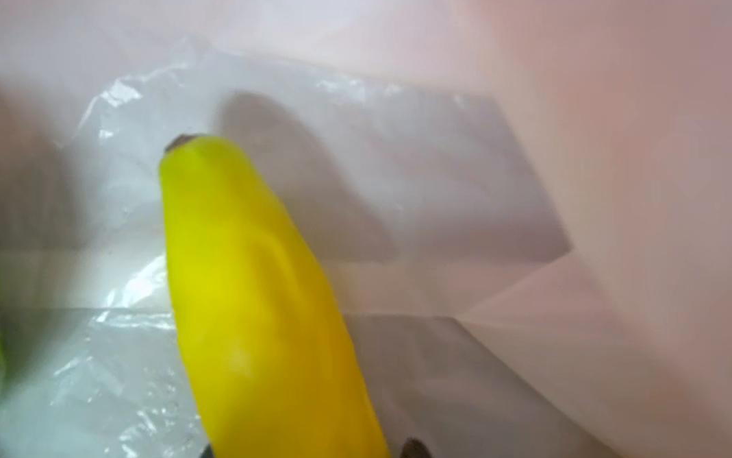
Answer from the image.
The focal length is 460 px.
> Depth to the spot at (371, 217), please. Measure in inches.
4.3 in
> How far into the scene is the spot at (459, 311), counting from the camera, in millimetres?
109 mm
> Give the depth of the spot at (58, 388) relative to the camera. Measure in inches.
4.2 in
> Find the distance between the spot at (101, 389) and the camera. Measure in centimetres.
10.6 cm
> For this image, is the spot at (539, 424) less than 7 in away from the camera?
yes
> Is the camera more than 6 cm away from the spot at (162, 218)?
yes
